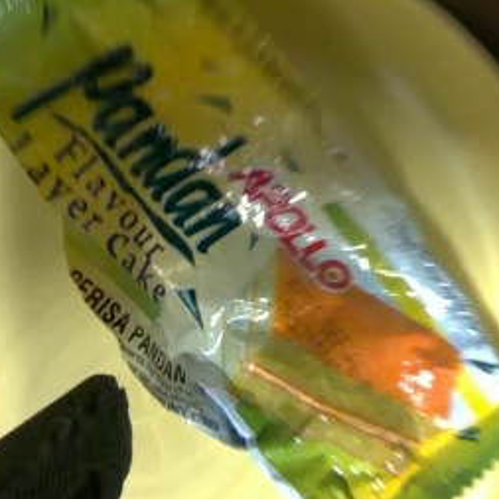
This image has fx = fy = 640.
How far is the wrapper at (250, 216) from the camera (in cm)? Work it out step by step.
Actual size ≈ 5.2 cm
Edge pixels: (108, 327), (344, 145)
Apparent size = √((344 - 108)² + (327 - 145)²) = 298 px
Distance from the camera = focal length × actual size / apparent size = 640 × 5.2 / 298 = 11.2 cm
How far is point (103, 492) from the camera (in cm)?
8.7
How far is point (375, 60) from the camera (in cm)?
12.3
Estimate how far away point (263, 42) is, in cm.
10.8
